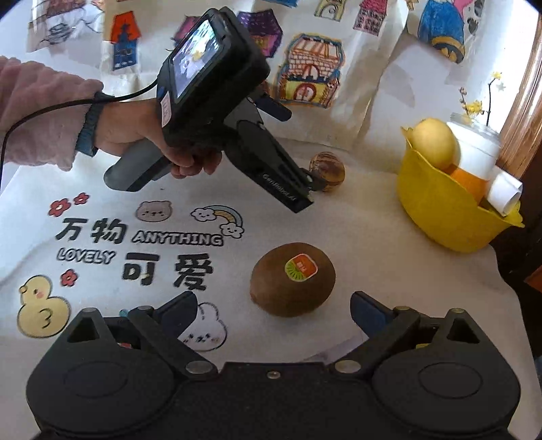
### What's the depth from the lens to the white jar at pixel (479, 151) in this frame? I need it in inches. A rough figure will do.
8 in

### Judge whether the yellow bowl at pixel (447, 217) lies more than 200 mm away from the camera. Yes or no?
yes

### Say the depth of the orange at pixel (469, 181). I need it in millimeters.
229 mm

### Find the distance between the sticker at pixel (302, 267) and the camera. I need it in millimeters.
165 mm

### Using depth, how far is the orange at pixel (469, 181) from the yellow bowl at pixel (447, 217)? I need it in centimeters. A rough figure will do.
6 cm

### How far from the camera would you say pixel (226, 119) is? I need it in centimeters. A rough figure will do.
16 cm

